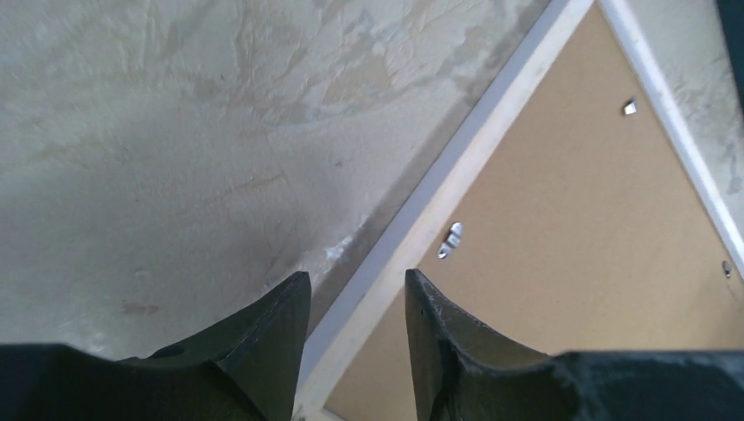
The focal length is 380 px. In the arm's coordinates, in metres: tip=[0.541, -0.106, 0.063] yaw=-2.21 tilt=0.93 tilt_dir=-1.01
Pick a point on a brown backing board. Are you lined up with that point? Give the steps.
Brown backing board: pixel (582, 267)
Where the gripper would land, going straight down: (326, 266)
Offset right in the picture ≈ 0.199 m
Offset up in the picture ≈ -0.013 m
Picture right, in the arm's axes = (cos(yaw), sin(yaw)) = (cos(-2.21), sin(-2.21)) = (-0.597, -0.803)
Picture up, in the arm's axes = (-sin(yaw), cos(yaw)) = (0.803, -0.597)
Move = offset right × picture right + offset up × picture up = 0.199 × (-0.597, -0.803) + (-0.013) × (0.803, -0.597) = (-0.129, -0.152) m
New position = tip + move = (0.541, -0.106) + (-0.129, -0.152) = (0.412, -0.258) m
Length of the move = √((-0.129)² + (-0.152)²) = 0.199 m
Lined up (within 0.02 m)? 0.199 ≥ 0.02, so no
